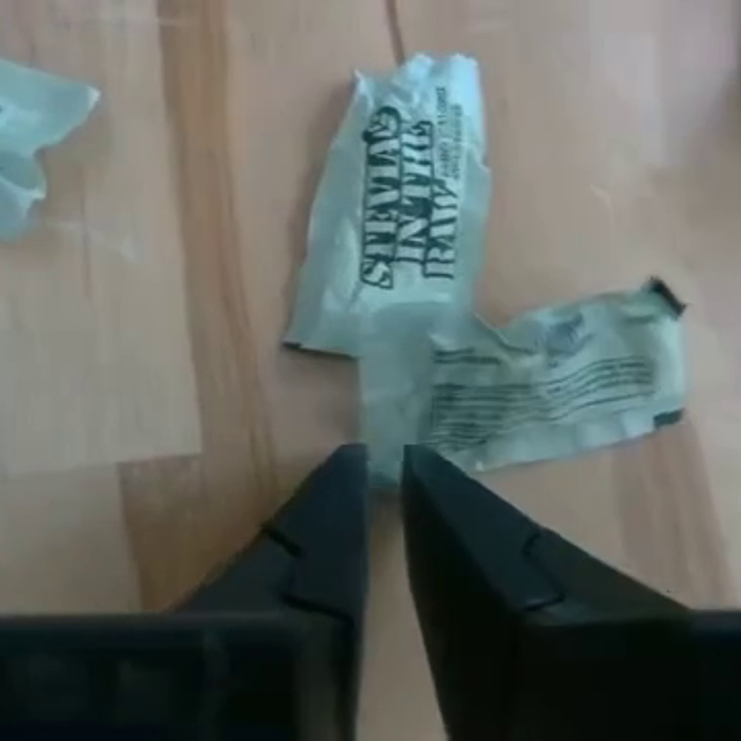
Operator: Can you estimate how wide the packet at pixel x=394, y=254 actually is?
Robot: 3.0 cm
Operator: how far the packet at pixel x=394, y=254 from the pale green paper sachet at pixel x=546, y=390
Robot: 3.5 cm
